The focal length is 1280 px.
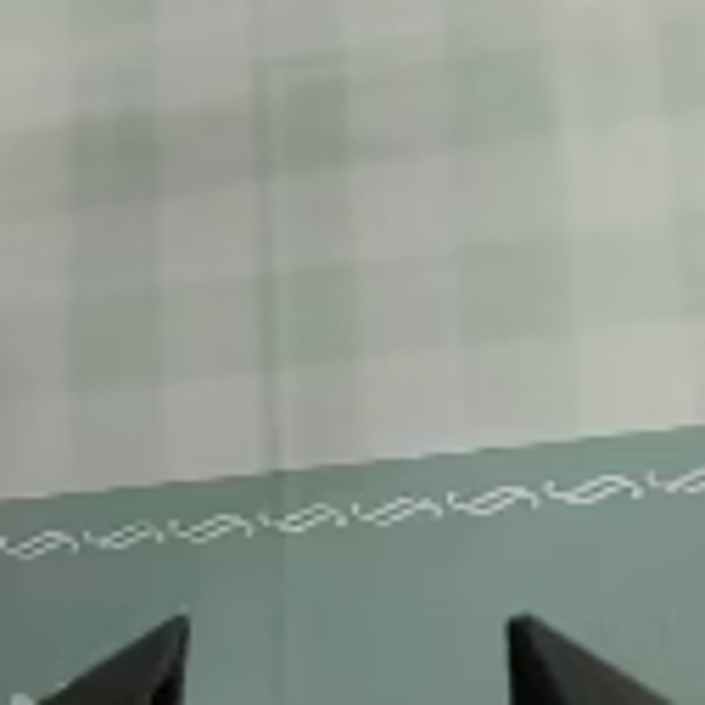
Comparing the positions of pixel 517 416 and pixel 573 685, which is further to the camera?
pixel 517 416

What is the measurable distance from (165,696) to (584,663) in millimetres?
57

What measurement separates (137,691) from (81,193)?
0.393 m

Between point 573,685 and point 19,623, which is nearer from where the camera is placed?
point 573,685

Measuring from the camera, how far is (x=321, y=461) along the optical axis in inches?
18.49

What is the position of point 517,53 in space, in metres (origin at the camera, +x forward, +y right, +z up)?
(0.498, 0.063, 0.115)

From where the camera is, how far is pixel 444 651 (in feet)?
1.441

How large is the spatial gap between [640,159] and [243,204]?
0.502 ft

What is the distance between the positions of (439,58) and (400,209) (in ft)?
0.210

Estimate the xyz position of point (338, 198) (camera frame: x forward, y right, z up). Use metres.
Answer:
(0.499, -0.005, 0.059)

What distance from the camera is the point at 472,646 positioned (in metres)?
0.437

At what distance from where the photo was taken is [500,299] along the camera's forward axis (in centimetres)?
47.0

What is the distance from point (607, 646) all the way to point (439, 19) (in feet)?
0.817

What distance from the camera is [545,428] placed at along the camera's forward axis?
0.452 meters

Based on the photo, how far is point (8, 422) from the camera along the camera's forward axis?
507 millimetres

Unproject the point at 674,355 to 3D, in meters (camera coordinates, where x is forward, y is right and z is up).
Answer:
(0.448, 0.112, -0.001)

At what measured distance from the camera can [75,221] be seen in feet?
1.727

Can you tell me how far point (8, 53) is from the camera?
555 millimetres

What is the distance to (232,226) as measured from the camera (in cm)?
50.7

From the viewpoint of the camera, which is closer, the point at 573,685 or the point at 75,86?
the point at 573,685

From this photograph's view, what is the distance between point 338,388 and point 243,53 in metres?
0.150
